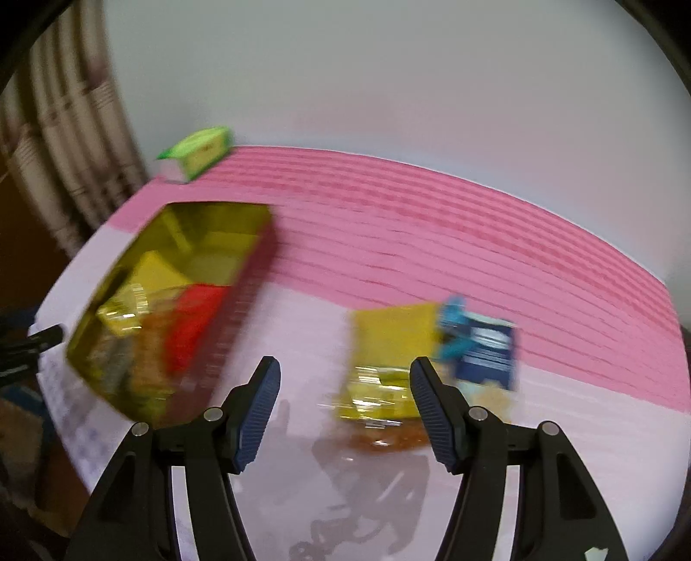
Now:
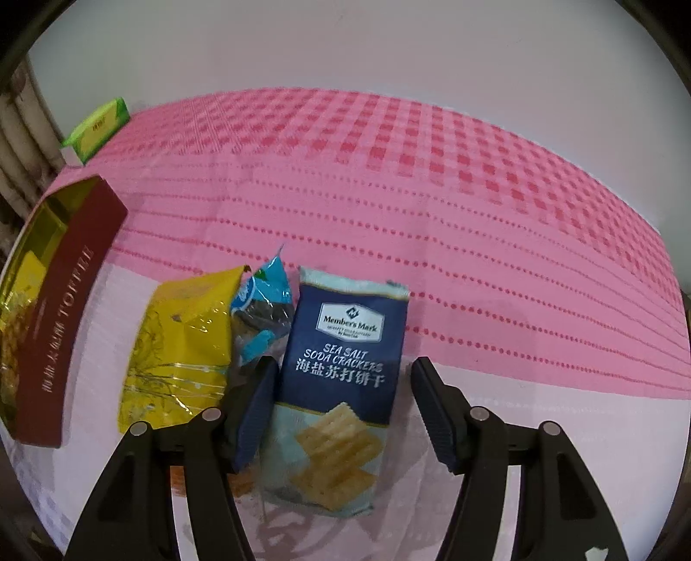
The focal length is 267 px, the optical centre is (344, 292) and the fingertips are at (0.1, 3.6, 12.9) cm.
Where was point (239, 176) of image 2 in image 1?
[393, 237]
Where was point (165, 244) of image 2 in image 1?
[344, 280]
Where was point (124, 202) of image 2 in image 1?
[277, 233]
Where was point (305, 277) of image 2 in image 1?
[465, 313]
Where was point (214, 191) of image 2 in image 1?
[374, 245]
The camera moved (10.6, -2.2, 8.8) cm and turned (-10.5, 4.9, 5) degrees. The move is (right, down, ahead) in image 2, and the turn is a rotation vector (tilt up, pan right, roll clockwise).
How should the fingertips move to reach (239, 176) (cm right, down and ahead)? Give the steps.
In image 1: (393, 237)
Lens distortion: too large to triangulate
Estimated depth: about 18.9 cm
Right of the camera: about -8.5 cm
Down from the camera: about -9.4 cm
From the fingertips = (right, down, depth) - fingertips = (-8.5, -9.4, 18.9) - (0.1, 3.6, 12.9) = (-8.6, -13.0, 6.0) cm
Would closing now pinch that exact spot? no
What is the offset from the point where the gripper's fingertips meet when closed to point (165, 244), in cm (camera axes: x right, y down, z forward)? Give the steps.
In image 1: (344, 280)
Lens distortion: too large to triangulate
Estimated depth: about 16.1 cm
Right of the camera: about -13.1 cm
Down from the camera: about -3.5 cm
From the fingertips = (right, down, depth) - fingertips = (-13.1, -3.5, 16.1) - (0.1, 3.6, 12.9) = (-13.2, -7.1, 3.2) cm
Would closing now pinch that exact spot? no
